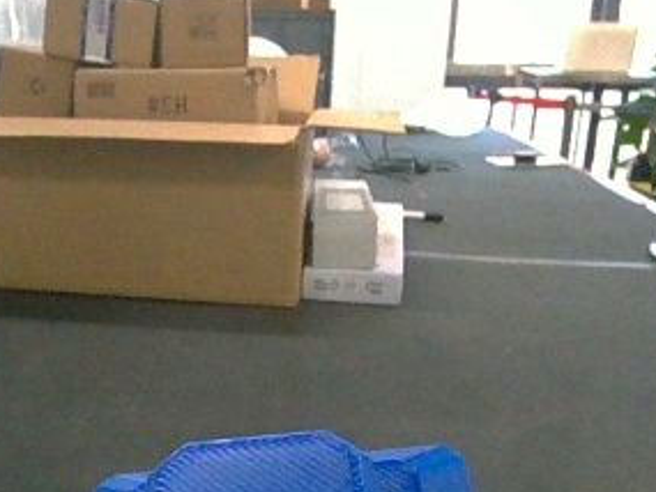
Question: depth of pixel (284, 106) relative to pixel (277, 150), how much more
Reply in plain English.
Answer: Estimated 0.23 m.

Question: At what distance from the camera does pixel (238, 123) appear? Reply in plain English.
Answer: Maybe 1.26 m.

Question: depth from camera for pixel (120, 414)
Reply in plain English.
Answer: 0.91 m from the camera.

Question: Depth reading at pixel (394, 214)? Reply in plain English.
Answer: Pixel (394, 214) sits about 1.75 m away.

